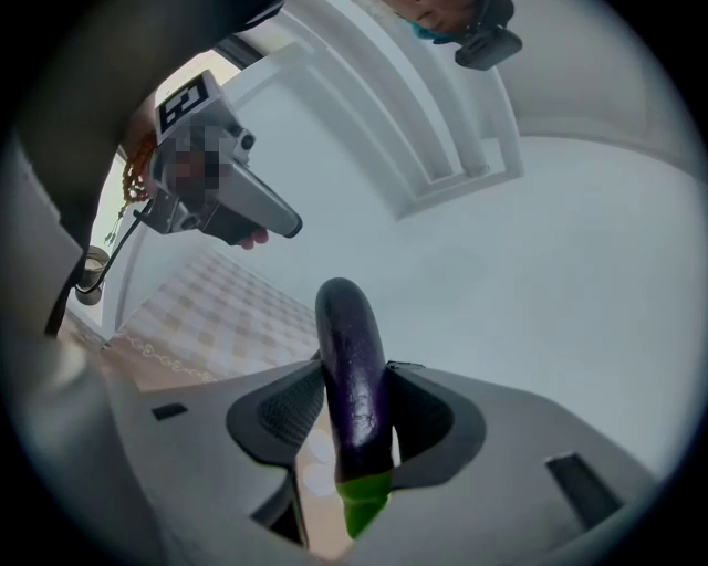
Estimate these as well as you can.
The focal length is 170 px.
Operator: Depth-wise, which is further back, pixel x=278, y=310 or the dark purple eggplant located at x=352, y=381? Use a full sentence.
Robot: When pixel x=278, y=310 and the dark purple eggplant located at x=352, y=381 are compared by camera distance, the farther is pixel x=278, y=310.
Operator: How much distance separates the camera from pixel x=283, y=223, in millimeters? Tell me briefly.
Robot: Measured from the camera, pixel x=283, y=223 is 124 millimeters away.
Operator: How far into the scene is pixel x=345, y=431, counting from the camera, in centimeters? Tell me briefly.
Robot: Pixel x=345, y=431 appears at a camera distance of 7.6 centimeters.
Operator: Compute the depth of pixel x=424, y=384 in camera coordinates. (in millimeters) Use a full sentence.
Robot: Seen from the camera, pixel x=424, y=384 lies at a depth of 71 millimeters.
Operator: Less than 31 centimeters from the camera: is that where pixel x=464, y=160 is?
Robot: no
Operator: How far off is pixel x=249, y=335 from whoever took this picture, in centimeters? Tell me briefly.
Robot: Pixel x=249, y=335 appears at a camera distance of 36.3 centimeters.
